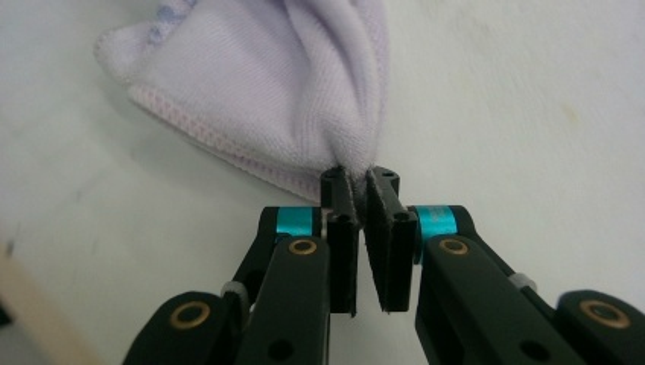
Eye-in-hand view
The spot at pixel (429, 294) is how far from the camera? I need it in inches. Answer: 2.8 inches
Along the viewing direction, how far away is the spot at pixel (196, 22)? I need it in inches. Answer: 4.9 inches
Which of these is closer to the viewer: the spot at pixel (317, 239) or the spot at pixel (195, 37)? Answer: The spot at pixel (317, 239)
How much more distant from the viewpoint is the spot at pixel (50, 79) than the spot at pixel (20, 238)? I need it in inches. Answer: 1.1 inches
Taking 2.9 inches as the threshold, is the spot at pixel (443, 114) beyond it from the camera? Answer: Yes
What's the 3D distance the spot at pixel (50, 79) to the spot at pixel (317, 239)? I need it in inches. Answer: 5.7 inches
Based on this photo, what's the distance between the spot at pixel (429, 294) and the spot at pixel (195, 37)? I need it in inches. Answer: 4.6 inches
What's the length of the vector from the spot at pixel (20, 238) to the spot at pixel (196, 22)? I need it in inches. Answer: 3.9 inches
